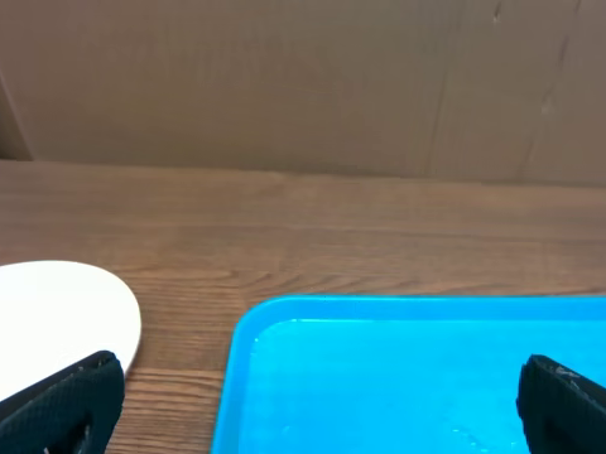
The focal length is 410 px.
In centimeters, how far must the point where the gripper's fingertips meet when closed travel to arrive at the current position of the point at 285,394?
20.2

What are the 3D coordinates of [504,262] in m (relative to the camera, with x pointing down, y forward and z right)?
(0.039, 0.427, 0.215)

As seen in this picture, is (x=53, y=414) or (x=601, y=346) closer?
(x=53, y=414)

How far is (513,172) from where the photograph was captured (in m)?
0.604

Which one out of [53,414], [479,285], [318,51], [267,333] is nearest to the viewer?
[53,414]

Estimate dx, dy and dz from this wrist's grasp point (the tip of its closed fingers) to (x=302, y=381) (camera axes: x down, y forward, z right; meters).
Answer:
(0.075, 0.194, -0.004)

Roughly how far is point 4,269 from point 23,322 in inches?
2.60

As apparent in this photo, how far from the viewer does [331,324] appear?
0.339 m

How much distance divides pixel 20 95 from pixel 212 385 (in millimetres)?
601

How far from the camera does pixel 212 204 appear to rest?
1.732ft

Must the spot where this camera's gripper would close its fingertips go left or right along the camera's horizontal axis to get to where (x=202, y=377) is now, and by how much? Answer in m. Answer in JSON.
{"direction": "left", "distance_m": 0.075}

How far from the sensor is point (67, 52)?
592mm

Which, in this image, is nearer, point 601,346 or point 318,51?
point 601,346

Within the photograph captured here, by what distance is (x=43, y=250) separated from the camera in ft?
1.420

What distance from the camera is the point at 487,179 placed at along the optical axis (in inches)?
24.11

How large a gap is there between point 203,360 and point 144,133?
442mm

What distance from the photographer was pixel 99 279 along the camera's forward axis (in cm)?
35.5

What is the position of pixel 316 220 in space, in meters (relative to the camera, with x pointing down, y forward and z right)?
(-0.008, 0.497, 0.017)

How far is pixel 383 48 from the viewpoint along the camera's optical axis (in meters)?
0.524

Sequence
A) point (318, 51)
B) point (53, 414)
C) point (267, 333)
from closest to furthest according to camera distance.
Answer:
point (53, 414) → point (267, 333) → point (318, 51)

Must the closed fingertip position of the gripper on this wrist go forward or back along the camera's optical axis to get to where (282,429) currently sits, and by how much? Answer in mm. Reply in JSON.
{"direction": "forward", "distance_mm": 162}

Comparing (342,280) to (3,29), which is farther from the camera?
(3,29)

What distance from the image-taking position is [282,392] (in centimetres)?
28.1

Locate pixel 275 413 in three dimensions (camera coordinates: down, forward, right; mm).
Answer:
(122, 267, -17)

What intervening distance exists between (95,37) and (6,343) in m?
0.435

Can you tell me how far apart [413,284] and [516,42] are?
0.353 meters

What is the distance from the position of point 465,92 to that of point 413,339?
374 mm
